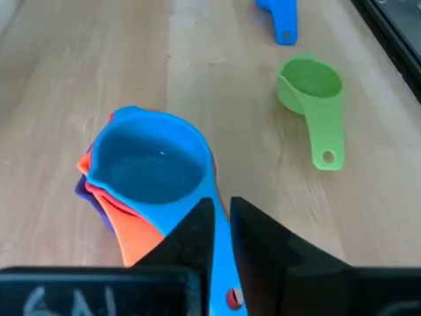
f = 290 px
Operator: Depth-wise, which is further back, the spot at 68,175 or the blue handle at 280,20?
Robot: the blue handle at 280,20
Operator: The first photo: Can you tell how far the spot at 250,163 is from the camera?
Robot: 260 mm
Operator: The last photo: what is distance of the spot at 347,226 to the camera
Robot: 238 mm
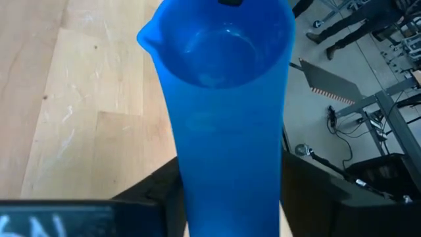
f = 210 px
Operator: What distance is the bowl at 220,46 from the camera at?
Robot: 92 mm
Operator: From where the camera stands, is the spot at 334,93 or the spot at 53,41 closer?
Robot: the spot at 53,41
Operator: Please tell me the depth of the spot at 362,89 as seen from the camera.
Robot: 3011 mm
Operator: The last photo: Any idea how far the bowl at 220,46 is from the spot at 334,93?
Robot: 2779 mm
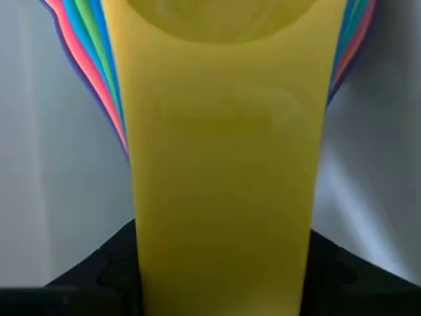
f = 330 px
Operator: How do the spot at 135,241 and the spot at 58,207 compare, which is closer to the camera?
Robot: the spot at 135,241
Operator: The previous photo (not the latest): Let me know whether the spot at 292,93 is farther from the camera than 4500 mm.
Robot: no
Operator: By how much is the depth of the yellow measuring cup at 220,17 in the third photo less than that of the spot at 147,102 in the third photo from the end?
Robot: 224 mm
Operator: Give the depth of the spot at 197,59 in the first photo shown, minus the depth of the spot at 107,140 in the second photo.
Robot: 123 mm
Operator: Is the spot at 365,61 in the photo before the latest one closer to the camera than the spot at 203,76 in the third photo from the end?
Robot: no
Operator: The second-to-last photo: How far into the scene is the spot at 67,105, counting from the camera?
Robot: 206 mm
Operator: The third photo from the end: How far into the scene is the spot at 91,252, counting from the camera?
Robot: 193 mm
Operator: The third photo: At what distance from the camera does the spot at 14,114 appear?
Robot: 138 mm
